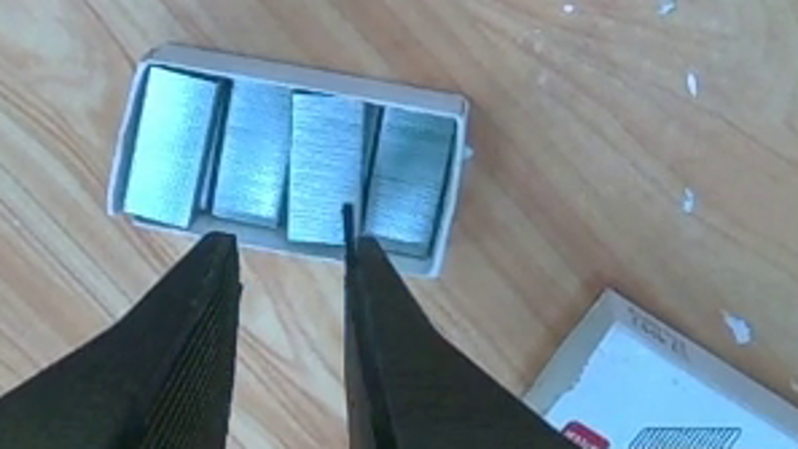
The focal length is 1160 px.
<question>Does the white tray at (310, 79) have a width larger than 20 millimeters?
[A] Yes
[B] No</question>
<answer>A</answer>
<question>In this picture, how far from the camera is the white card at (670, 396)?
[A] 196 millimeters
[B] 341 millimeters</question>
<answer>A</answer>
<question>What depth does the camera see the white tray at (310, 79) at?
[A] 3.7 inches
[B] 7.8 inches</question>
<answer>B</answer>
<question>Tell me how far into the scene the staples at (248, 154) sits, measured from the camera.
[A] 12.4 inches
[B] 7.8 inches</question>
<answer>B</answer>
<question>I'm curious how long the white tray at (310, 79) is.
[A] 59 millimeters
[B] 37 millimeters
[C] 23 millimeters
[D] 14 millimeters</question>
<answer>A</answer>
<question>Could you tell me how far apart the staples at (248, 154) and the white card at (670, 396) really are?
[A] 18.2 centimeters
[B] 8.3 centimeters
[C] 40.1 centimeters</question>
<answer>B</answer>
